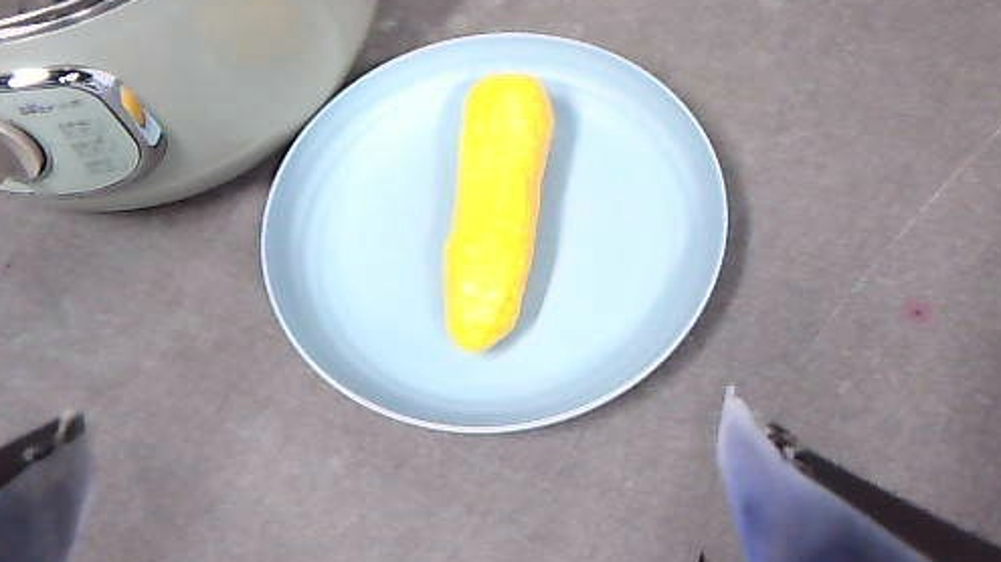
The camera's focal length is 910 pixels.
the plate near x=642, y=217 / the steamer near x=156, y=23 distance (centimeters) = 22
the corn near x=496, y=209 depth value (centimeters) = 38
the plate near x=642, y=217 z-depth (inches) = 16
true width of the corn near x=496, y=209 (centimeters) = 4
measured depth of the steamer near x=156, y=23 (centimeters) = 35
